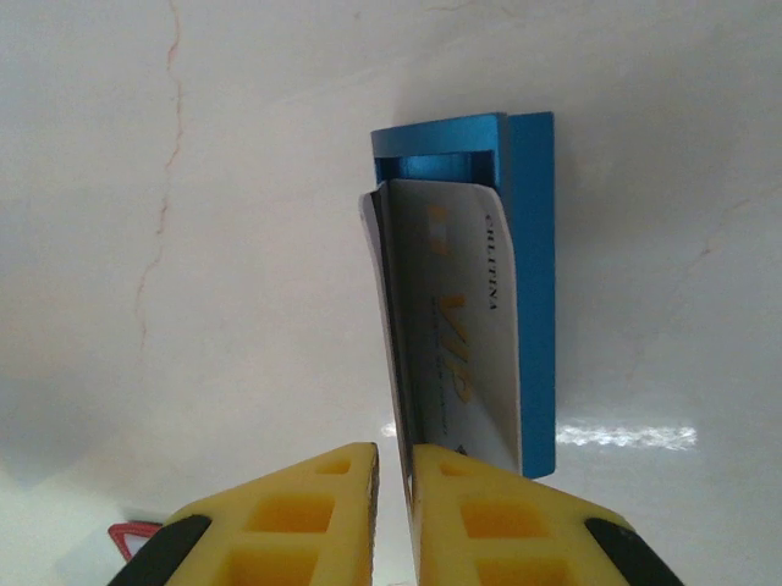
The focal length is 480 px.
Fingertips to the pale VIP card near x=471, y=330: how far in centimeters? Digits only.
3.1

